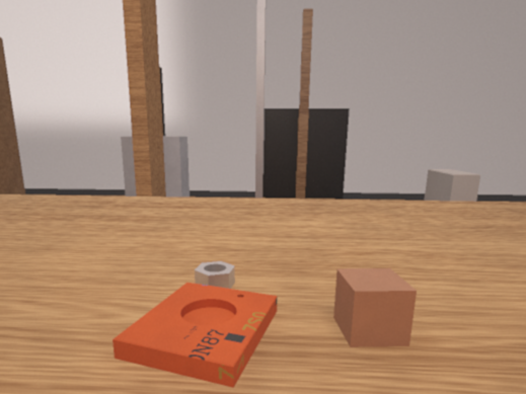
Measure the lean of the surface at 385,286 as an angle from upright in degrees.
89 degrees.
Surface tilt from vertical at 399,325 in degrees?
0 degrees.
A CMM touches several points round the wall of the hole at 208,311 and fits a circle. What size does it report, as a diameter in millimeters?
31 millimeters.
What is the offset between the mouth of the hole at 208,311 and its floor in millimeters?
6 millimeters.
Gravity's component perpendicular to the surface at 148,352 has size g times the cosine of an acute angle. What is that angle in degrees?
89 degrees.
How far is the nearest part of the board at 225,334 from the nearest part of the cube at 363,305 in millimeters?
34 millimeters.
